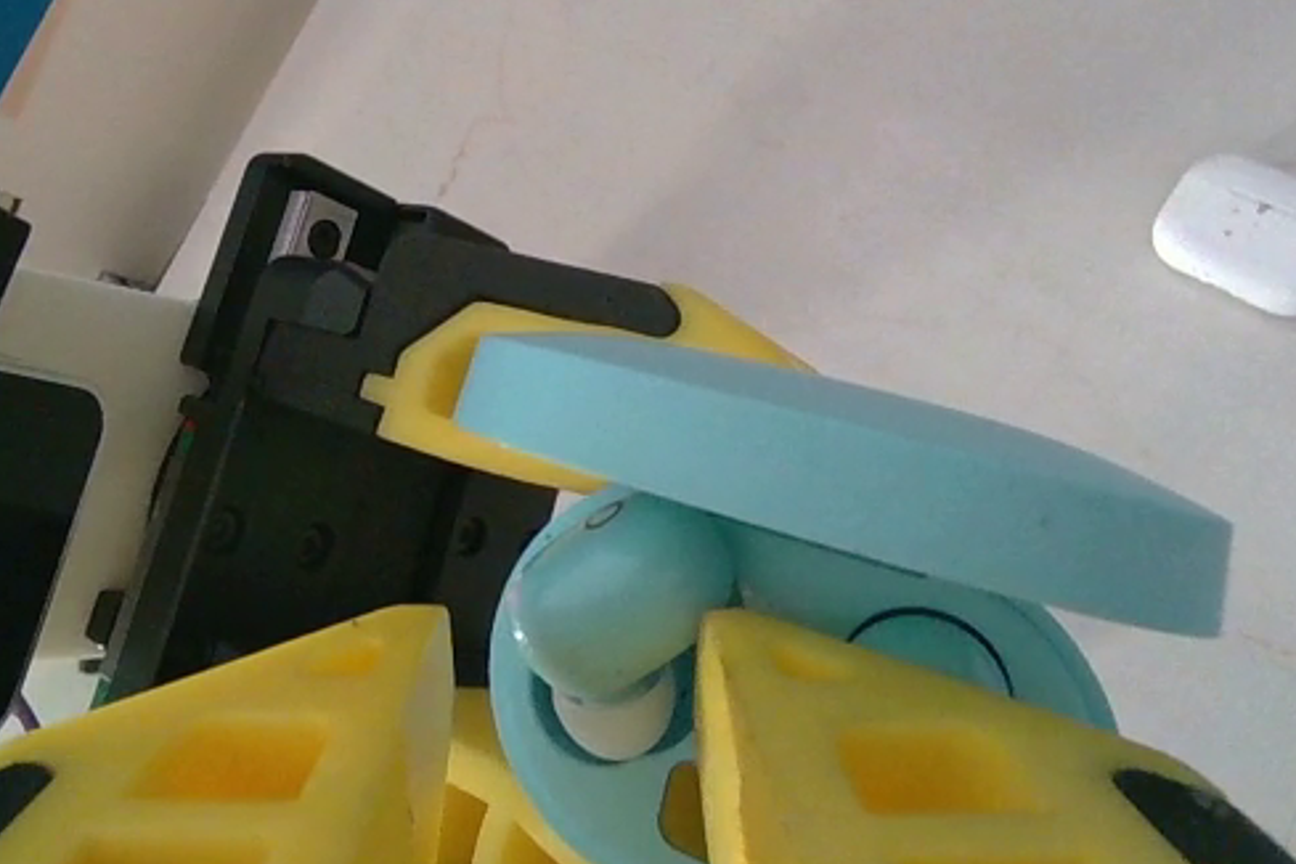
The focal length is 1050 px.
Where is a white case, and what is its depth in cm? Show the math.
Location: (1268, 234)
Endpoints: (1235, 296), (1289, 175)
Size in pixels = √((1289 − 1235)² + (296 − 175)²) = 133 px
Real size ≈ 4.4 cm
Distance = focal length × real size / size in pixels = 1050 × 4.4 / 133 = 34.7 cm
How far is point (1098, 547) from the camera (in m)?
0.063
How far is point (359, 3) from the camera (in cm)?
68.8
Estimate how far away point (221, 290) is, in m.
0.147
